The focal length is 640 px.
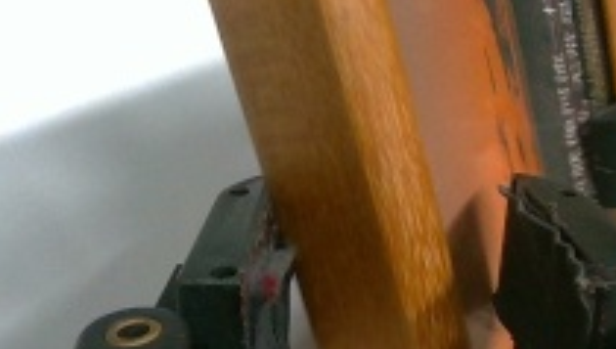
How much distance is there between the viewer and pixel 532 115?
12.8cm

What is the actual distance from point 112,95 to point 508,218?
13.5cm

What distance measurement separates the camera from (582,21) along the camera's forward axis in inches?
6.18

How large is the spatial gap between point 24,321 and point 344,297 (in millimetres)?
89

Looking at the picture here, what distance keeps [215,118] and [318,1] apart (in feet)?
0.44

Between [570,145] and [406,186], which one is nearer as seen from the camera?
[406,186]

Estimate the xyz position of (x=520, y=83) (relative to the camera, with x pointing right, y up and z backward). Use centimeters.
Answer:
(4.2, 1.8, -12.4)

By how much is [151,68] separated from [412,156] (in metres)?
0.15

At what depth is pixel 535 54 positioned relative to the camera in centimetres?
13.1

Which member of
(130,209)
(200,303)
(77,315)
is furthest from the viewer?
(130,209)

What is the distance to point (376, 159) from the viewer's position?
0.253 ft

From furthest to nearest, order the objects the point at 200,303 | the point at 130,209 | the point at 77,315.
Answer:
the point at 130,209 > the point at 77,315 > the point at 200,303

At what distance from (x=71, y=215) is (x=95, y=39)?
0.228ft

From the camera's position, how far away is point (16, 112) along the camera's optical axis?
0.17m

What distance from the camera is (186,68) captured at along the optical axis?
214 mm

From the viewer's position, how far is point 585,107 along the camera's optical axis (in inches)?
6.10

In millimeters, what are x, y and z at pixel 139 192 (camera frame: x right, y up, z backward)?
(-46, -5, -175)

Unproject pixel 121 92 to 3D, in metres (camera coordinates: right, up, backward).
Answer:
(-0.056, 0.025, -0.196)

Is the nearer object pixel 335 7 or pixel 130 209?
pixel 335 7

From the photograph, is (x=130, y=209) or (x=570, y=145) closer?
(x=570, y=145)

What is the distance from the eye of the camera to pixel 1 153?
16.5 centimetres

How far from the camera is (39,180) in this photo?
0.16 meters
